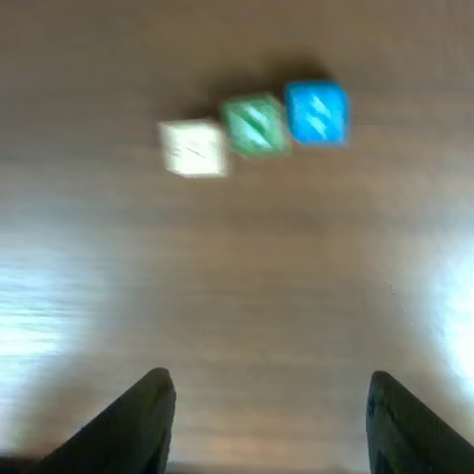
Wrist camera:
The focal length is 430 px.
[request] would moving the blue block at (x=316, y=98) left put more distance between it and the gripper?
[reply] no
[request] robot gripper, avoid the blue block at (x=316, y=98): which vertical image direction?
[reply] down
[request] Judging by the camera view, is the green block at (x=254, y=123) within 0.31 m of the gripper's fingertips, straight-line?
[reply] yes
